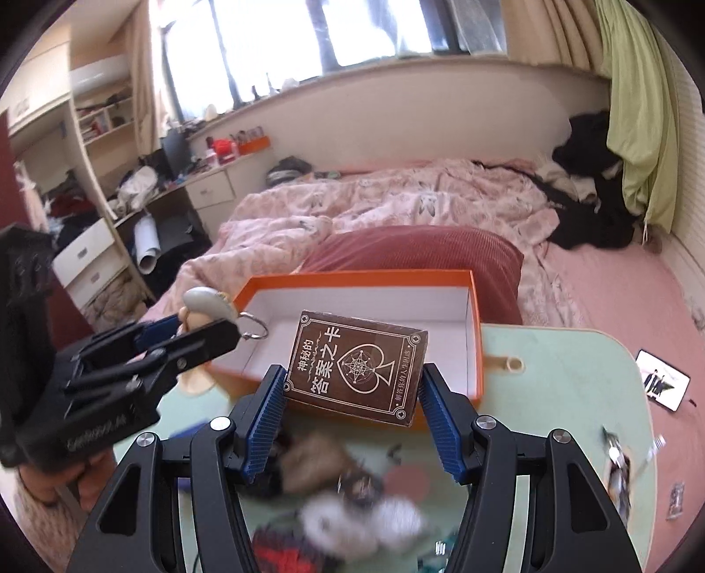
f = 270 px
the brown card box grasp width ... 39 mm.
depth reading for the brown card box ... 106 mm.
